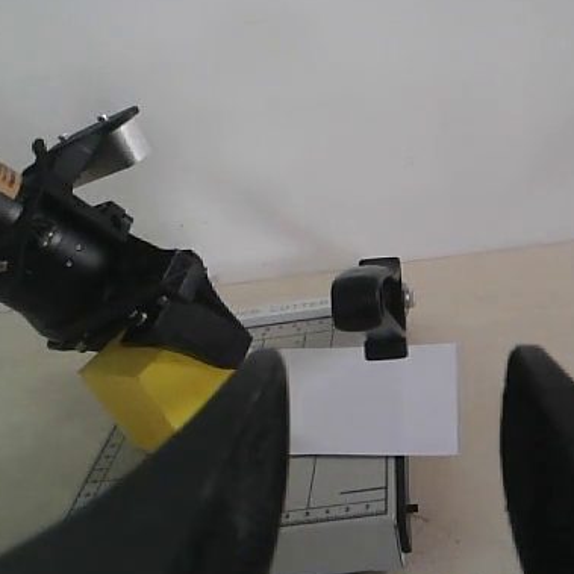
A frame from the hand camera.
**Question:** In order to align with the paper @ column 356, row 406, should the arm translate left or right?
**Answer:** left

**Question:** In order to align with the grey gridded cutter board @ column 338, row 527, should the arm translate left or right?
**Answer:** left

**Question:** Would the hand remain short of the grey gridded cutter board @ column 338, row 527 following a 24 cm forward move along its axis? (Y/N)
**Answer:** N

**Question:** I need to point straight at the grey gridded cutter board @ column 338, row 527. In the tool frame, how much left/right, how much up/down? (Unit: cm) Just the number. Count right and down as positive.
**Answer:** -2.7, 20.8

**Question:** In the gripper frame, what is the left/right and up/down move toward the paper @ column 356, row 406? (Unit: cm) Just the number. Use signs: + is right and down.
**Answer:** -2.2, 20.6

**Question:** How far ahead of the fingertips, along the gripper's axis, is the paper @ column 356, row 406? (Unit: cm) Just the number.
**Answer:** 28.2

